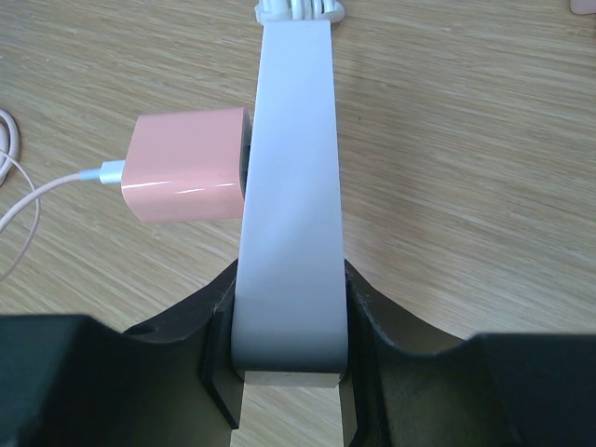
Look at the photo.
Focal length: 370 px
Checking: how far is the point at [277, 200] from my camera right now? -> 11.5 centimetres
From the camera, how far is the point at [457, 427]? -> 4.1 centimetres
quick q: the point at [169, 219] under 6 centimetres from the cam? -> Nope
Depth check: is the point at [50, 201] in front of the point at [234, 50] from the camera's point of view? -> Nope
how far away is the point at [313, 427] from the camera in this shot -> 27.6 centimetres
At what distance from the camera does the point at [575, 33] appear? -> 23.0 centimetres
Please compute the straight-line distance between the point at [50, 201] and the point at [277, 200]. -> 38.0 centimetres
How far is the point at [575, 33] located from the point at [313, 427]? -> 32.6 centimetres
